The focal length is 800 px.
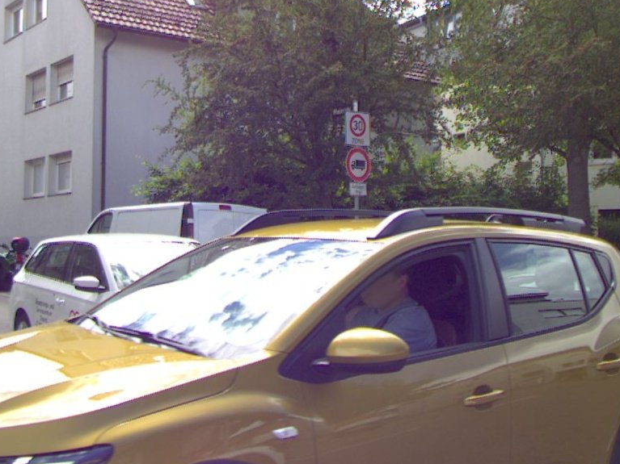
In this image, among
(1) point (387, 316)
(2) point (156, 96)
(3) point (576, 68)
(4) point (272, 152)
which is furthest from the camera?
(2) point (156, 96)

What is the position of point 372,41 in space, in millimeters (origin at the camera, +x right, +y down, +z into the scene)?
(1256, -3812, 16680)

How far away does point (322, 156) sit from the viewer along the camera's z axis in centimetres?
1616

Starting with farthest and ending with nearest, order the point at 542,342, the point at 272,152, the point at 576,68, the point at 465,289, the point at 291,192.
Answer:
1. the point at 291,192
2. the point at 272,152
3. the point at 576,68
4. the point at 465,289
5. the point at 542,342

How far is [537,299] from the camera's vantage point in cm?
369

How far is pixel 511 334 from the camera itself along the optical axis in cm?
386

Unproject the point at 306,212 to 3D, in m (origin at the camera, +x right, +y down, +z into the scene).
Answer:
(-0.11, -0.46, 19.04)

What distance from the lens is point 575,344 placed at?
3.67 m

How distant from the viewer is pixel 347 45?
52.4 feet

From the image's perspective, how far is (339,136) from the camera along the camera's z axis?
13589 mm

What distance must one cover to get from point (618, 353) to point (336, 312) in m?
1.50

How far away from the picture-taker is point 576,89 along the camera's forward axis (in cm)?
1246

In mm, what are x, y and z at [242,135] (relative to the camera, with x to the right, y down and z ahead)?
(-1336, -1809, 15507)

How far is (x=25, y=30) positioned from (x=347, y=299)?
23.6 meters

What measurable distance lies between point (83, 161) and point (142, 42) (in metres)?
3.87

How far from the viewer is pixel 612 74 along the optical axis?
1448cm

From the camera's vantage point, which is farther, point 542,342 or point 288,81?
point 288,81

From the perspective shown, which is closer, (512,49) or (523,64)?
(523,64)

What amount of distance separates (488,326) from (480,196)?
21.3m

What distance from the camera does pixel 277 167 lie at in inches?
755

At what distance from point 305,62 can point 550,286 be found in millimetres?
11685

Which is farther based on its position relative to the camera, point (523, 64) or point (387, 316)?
point (523, 64)

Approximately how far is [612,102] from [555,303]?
1167 centimetres
